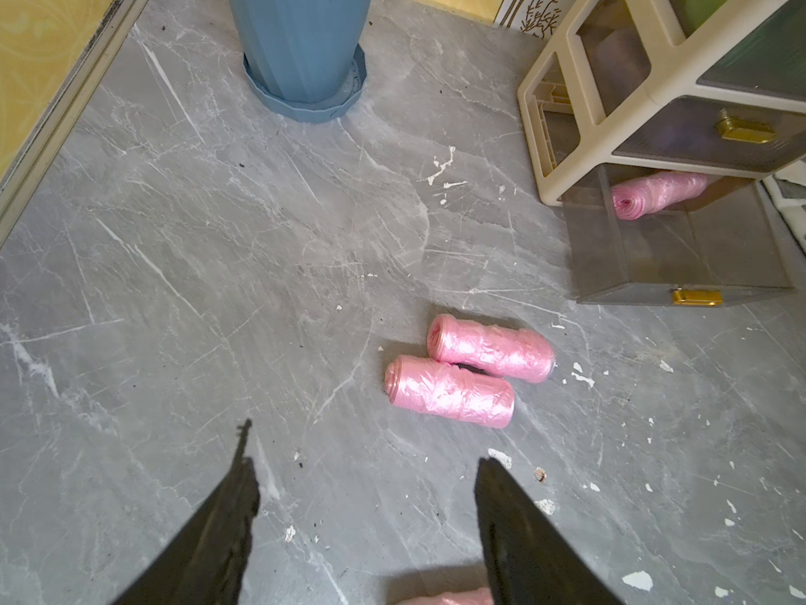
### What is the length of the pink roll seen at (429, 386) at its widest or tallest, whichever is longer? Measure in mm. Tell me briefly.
Estimated 103 mm.

